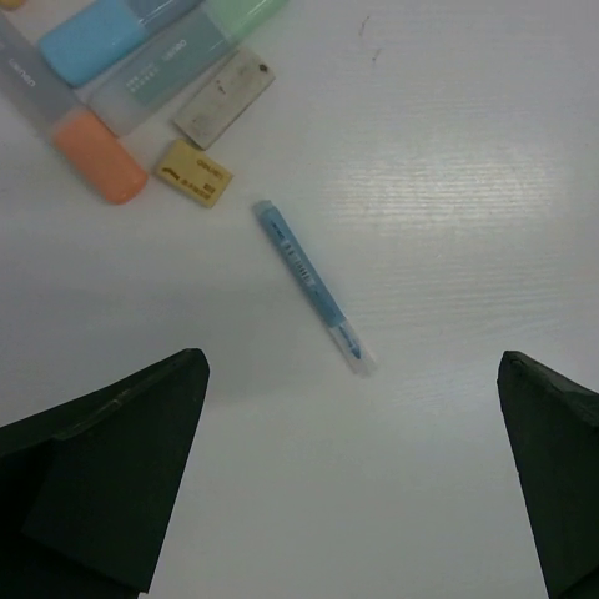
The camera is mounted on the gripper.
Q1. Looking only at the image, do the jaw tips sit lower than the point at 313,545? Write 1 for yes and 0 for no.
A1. 0

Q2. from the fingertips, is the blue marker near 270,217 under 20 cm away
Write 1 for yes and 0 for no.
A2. 1

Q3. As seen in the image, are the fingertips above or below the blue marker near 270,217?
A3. below

